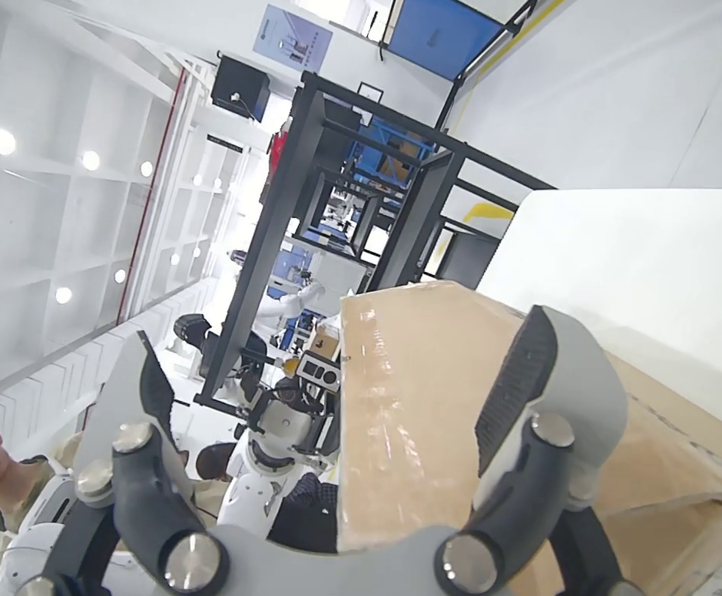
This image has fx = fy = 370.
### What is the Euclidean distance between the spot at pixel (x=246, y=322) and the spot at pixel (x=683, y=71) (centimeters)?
155.4 cm

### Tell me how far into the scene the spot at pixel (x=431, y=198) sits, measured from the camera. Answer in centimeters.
83.3 cm

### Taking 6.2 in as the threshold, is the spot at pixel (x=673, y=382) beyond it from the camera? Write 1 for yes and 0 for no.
1

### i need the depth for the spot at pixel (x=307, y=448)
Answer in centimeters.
41.0 cm

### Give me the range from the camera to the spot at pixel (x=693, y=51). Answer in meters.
1.067 m

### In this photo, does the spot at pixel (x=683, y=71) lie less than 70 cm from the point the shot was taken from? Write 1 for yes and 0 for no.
0

